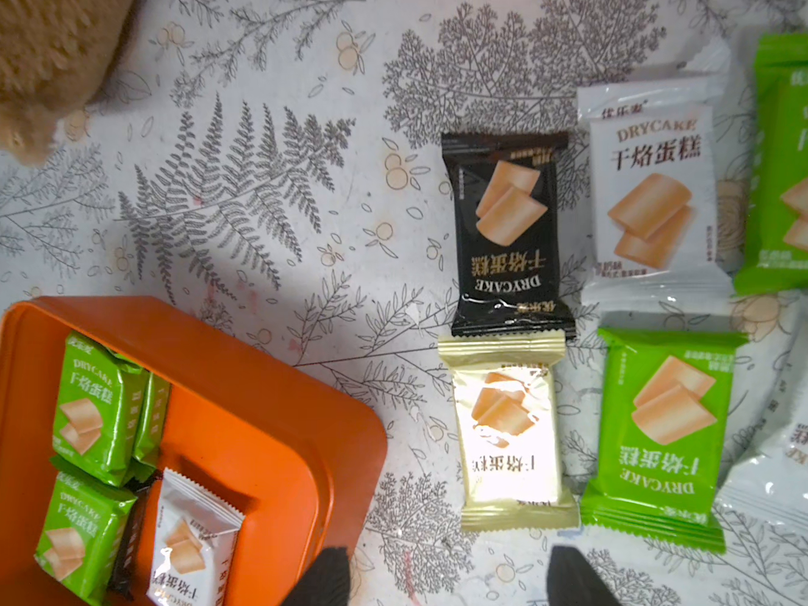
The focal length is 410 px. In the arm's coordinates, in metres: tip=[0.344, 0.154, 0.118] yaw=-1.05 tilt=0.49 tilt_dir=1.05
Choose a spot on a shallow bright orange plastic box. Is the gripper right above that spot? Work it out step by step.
Shallow bright orange plastic box: pixel (247, 376)
Going straight down, the gripper lands at: (502, 451)
Gap right in the image ≈ -0.118 m
Gap up in the image ≈ 0.027 m
Image right, in the arm's axes = (cos(yaw), sin(yaw)) = (cos(-1.05), sin(-1.05)) = (0.498, -0.867)
Image up, in the arm's axes = (-sin(yaw), cos(yaw)) = (0.867, 0.498)
Move = gap right * image right + gap up * image up = -0.118 * (0.498, -0.867) + 0.027 * (0.867, 0.498) = (-0.035, 0.116) m
Goal = tip + move = (0.344, 0.154) + (-0.035, 0.116) = (0.309, 0.270) m
Length of the move = sqrt((-0.035)^2 + 0.116^2) = 0.121 m
Lined up (within 0.02 m)? 0.121 >= 0.02, so no
